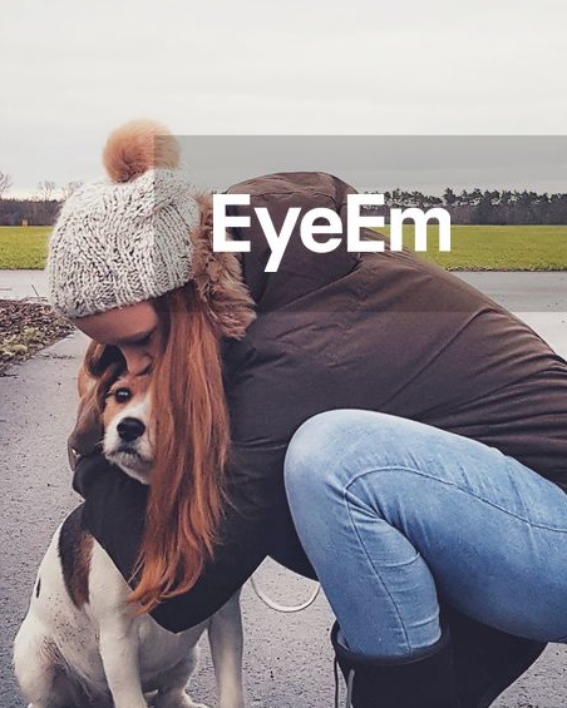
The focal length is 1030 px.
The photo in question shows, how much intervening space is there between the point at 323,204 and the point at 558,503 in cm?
101

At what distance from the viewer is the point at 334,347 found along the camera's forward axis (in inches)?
108

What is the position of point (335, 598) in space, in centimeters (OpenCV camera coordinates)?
(14, 62, 274)

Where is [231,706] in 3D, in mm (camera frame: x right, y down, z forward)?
(-146, 1021, 3207)

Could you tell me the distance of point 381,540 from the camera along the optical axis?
2.64 m

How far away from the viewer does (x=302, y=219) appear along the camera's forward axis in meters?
2.80

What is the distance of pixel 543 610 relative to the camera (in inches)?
109

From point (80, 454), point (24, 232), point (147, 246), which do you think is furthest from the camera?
point (24, 232)

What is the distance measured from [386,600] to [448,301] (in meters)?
0.81

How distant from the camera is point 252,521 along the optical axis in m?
2.77

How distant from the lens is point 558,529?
8.80 feet

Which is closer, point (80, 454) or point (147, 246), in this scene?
point (147, 246)

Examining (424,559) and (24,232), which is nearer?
(424,559)

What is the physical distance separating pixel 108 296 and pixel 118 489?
23.5 inches

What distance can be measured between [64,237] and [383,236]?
36.8 inches

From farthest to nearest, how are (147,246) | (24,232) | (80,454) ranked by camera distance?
(24,232) > (80,454) > (147,246)

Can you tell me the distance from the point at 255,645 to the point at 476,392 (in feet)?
5.41

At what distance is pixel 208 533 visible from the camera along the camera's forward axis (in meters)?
2.73

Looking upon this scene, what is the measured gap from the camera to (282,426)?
2738 mm

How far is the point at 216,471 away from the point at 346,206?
81 cm

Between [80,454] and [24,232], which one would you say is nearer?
[80,454]

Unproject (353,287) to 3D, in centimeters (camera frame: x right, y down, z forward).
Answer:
(19, -18, 279)

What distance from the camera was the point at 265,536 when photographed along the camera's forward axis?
2.82 m
